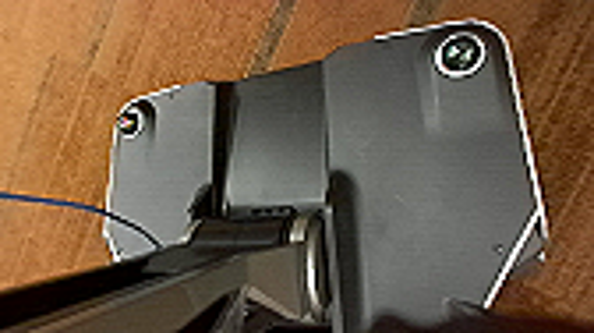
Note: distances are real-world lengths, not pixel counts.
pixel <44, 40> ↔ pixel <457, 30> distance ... 131 centimetres
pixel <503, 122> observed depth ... 36 centimetres
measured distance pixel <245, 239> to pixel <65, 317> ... 21 centimetres
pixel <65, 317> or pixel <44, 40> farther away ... Pixel <44, 40>
